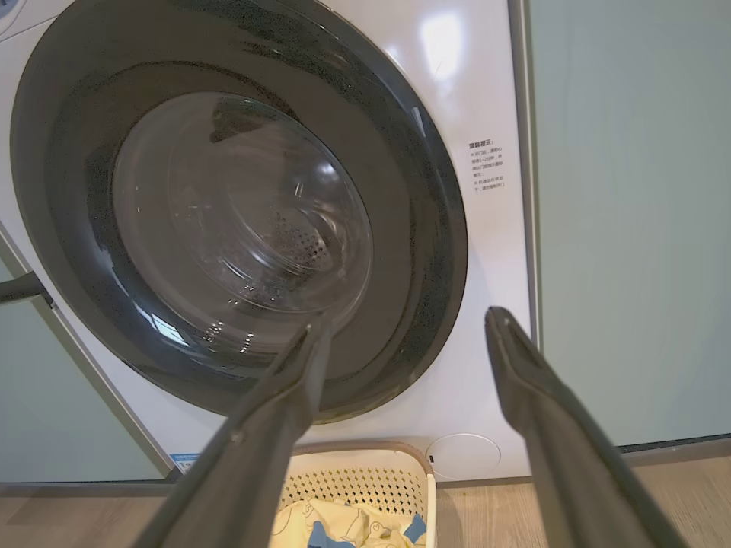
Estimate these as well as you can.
[INFO] real distance the point at (x=54, y=111) to the door located at (x=236, y=229): 19.0 cm.
[INFO] real distance the point at (x=175, y=106) to the point at (x=544, y=25): 33.9 cm.
[INFO] real distance the point at (x=402, y=204) to the point at (x=126, y=170): 29.4 cm.
[INFO] real distance the point at (x=44, y=317) to the point at (x=631, y=110): 73.1 cm.
[INFO] measured depth of the door located at (x=236, y=229): 43.5 cm.
[INFO] sensor-to-point at (x=54, y=111) distance: 36.7 cm.
[INFO] camera-to-point at (x=126, y=170) distance: 41.3 cm.
